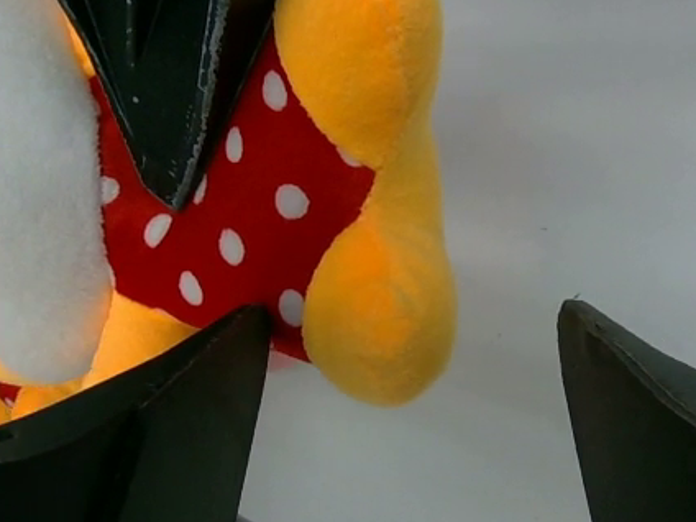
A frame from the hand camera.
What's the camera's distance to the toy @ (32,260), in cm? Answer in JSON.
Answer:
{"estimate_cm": 16.6}
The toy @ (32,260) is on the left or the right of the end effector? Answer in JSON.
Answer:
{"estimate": "left"}
